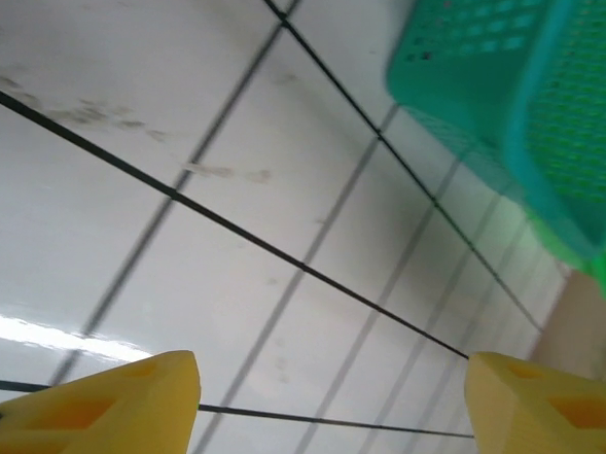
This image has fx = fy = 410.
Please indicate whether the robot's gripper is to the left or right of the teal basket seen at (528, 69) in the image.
Left.
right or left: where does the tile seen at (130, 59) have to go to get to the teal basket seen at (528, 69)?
Right.
